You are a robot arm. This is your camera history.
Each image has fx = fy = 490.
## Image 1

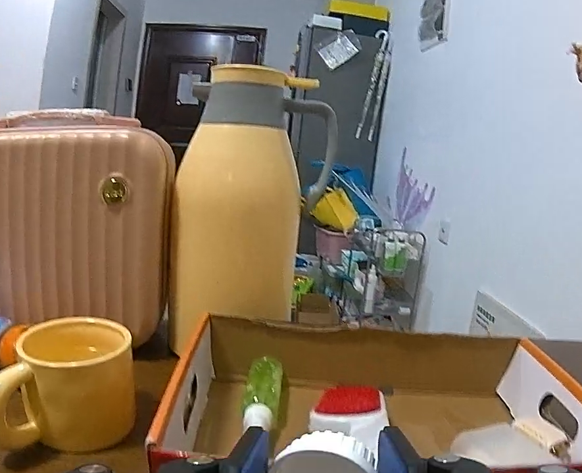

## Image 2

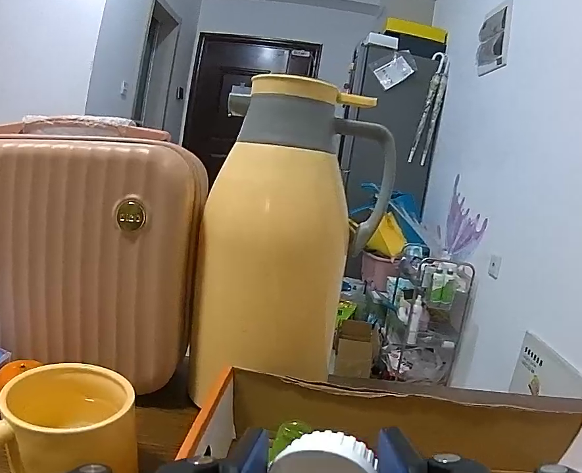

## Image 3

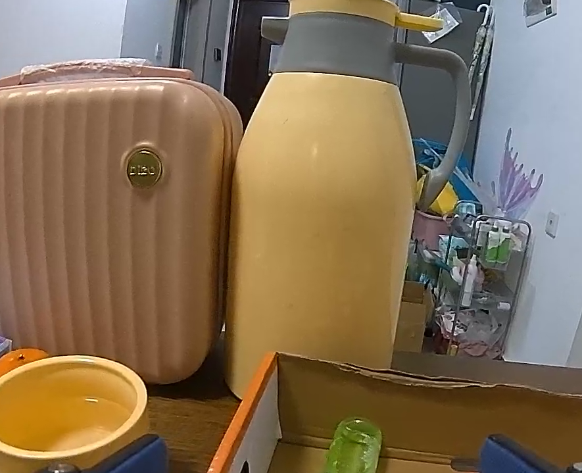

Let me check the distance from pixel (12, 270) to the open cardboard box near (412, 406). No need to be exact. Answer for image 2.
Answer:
37 centimeters or so.
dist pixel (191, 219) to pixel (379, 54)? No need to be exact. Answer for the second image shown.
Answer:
About 275 centimeters.
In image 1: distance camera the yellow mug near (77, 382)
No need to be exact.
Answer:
31 centimeters.
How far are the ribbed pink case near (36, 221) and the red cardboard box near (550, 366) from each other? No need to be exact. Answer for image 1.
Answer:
Straight line: 52 centimeters.
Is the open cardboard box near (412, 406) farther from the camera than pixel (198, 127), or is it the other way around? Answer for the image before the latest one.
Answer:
Pixel (198, 127) is the farther one.
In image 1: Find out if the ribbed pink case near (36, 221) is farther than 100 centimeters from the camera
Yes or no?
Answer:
No
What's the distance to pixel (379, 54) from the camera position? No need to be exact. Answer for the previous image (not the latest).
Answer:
It's 286 centimeters away.
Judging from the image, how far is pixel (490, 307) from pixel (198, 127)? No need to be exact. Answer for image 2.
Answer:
~355 centimeters
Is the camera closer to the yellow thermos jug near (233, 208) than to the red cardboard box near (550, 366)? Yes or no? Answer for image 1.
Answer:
No
